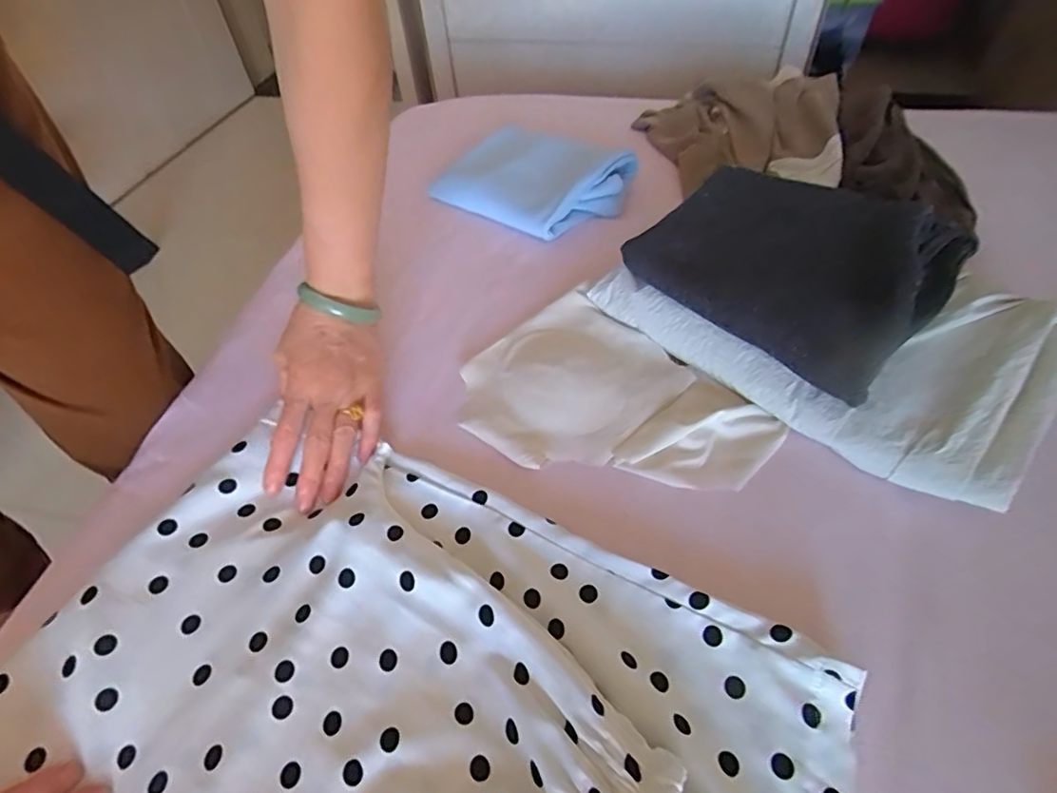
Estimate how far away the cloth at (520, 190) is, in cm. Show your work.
Edge pixels: (444, 169), (622, 208)
True size ≈ 21.2 cm
Apparent size = √((622 - 444)² + (208 - 169)²) = 182 px
Focal length ≈ 570 px
Depth = focal length × true size / apparent size = 570 × 21.2 / 182 = 66.4 cm
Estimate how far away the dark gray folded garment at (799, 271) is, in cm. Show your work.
Edge pixels: (697, 191), (923, 328)
True size ≈ 22.0 cm
Apparent size = √((923 - 697)² + (328 - 191)²) = 264 px
Depth = focal length × true size / apparent size = 570 × 22.0 / 264 = 47.5 cm
